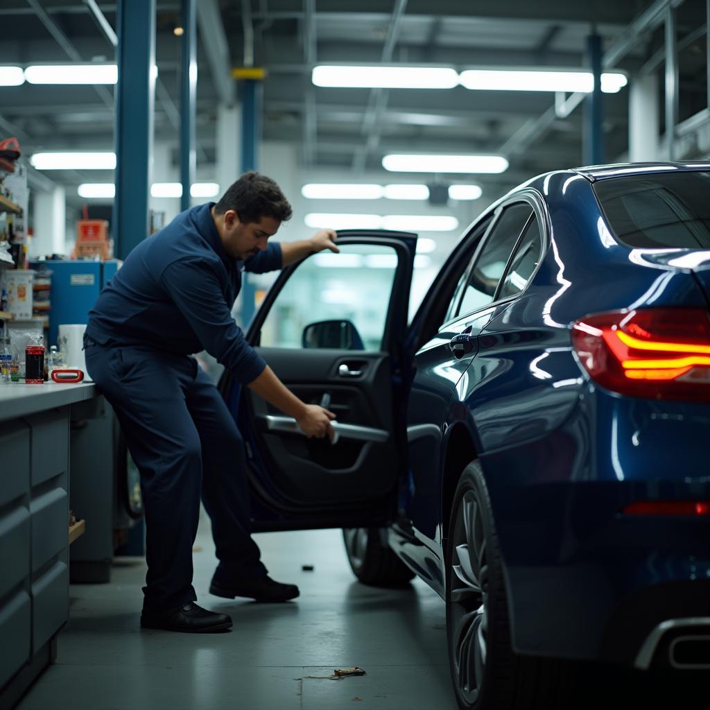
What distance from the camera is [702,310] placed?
168 cm

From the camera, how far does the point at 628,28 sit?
10383 millimetres

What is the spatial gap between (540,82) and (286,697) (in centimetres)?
900

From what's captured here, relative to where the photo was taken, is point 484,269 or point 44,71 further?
point 44,71

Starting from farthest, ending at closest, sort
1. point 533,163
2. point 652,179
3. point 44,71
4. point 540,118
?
point 533,163 → point 540,118 → point 44,71 → point 652,179

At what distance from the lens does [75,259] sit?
14.9ft

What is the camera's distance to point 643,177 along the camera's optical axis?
89.4 inches

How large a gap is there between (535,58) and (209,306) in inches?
404

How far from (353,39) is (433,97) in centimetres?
170

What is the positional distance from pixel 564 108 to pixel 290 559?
9.90m

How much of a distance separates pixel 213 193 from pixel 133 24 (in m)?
12.0

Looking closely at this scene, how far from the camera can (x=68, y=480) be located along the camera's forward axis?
2.82 m

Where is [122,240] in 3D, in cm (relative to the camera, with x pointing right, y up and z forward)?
(-122, 60, 483)

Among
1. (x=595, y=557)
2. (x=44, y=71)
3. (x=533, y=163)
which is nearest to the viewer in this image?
(x=595, y=557)

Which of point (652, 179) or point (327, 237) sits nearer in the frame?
point (652, 179)

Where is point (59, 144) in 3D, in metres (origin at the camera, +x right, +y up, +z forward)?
(-3.08, 2.19, 9.63)

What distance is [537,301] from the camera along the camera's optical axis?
202 centimetres

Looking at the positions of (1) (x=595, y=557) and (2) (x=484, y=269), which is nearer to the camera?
(1) (x=595, y=557)

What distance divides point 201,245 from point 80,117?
669 centimetres

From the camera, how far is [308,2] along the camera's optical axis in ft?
33.4

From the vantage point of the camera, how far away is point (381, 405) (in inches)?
141

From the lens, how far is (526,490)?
1.79 metres

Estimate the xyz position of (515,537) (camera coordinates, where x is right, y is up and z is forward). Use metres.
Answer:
(0.31, -0.35, 1.80)
